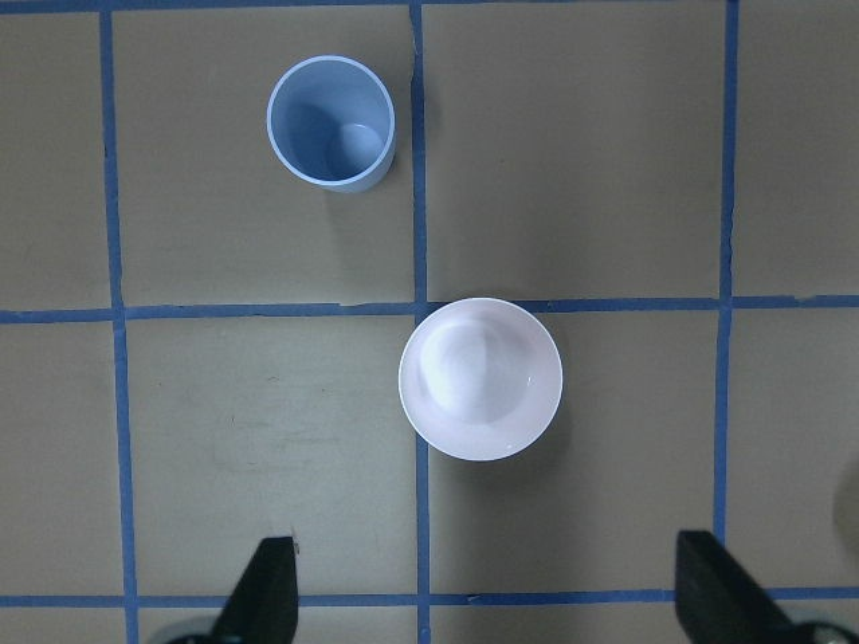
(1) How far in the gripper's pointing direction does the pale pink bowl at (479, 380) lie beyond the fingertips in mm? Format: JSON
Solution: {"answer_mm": 336}
